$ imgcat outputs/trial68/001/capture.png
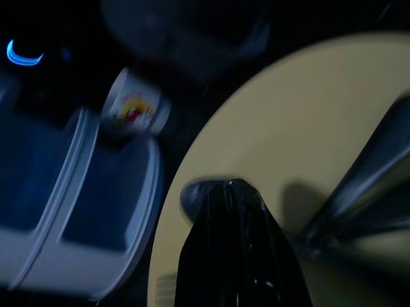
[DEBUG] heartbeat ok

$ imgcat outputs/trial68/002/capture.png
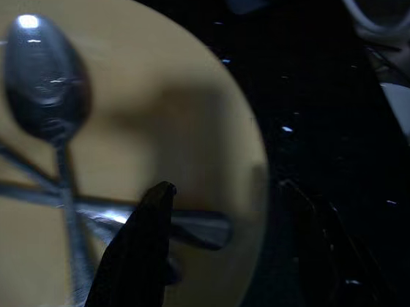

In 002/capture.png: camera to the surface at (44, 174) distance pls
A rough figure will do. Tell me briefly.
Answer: The surface at (44, 174) is at a depth of 6 in.
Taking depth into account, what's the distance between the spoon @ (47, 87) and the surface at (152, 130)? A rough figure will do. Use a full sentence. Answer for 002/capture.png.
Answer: The straight-line distance between the spoon @ (47, 87) and the surface at (152, 130) is 2 in.
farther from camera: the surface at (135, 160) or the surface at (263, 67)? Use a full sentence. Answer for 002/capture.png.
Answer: Between the surface at (135, 160) and the surface at (263, 67), the one lying at greater depth is the surface at (263, 67).
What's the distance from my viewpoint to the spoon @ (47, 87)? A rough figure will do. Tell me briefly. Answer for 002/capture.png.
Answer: The spoon @ (47, 87) lies at roughly 6 in from the camera.
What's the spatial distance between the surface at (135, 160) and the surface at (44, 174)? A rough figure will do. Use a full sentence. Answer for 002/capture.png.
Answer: As the crow flies, the surface at (135, 160) to the surface at (44, 174) is 2 in.
